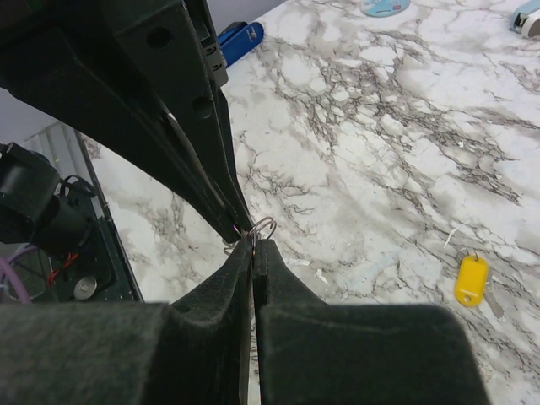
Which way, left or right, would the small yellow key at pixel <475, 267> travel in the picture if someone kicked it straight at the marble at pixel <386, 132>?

left

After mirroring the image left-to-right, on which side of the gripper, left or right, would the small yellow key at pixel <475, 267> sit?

left

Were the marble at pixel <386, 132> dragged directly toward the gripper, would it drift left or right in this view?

left

